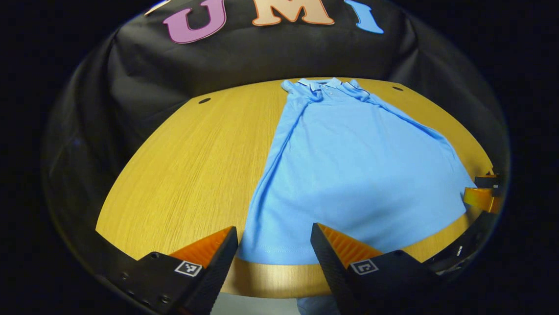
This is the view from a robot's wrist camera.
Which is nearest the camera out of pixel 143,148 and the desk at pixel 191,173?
The desk at pixel 191,173 is nearer.
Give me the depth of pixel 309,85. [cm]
It's 46.6 centimeters away.
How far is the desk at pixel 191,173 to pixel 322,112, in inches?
I get 11.2 inches.
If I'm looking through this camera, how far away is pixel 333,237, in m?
Depth: 0.108 meters.
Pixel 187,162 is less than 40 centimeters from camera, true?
Yes
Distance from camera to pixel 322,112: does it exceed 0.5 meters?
No
